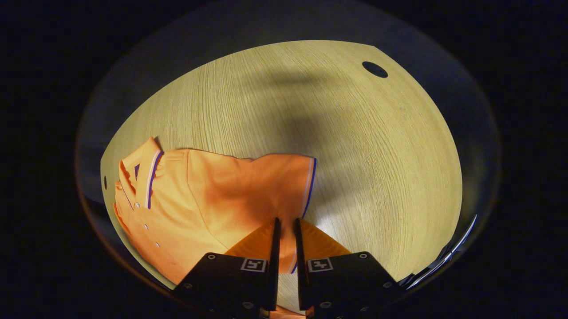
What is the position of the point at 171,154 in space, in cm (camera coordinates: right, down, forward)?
(-15.3, -1.3, 14.8)

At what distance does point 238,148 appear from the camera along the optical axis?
14.8 cm

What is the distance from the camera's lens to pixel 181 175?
14.3 cm

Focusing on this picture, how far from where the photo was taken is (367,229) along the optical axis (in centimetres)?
13.0

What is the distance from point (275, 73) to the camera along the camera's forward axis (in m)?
0.165

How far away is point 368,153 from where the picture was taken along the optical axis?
0.466 ft

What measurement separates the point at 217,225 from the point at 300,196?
3.99 inches

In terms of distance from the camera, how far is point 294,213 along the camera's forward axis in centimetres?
14.0

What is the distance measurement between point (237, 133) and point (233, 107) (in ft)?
0.141

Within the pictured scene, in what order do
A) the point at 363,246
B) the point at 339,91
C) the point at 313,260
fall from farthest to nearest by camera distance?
the point at 339,91 → the point at 363,246 → the point at 313,260

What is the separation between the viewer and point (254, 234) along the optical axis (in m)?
0.106

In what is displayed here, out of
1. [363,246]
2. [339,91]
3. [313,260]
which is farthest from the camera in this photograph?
[339,91]

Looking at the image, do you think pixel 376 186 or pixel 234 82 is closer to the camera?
pixel 376 186

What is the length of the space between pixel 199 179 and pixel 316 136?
143mm

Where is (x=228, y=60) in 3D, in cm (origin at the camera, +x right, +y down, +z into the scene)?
(-10.2, -20.9, 17.7)

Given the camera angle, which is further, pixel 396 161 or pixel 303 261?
pixel 396 161

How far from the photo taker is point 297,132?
0.492ft

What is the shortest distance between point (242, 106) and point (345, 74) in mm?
161

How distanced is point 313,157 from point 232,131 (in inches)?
3.78

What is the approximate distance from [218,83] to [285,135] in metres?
0.145

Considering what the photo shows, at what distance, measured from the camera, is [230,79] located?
16.7 cm

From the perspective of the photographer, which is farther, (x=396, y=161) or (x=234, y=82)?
(x=234, y=82)

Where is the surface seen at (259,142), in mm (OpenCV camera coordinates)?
(-27, -24, 148)
